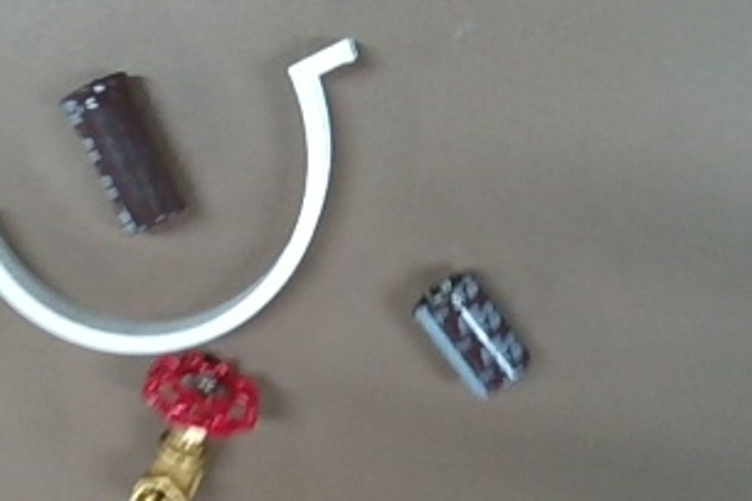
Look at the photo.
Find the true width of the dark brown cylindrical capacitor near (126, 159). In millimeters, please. 27 mm.
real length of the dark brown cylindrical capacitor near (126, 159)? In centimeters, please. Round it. 6 cm.
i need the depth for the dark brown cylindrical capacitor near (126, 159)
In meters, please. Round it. 0.39 m.
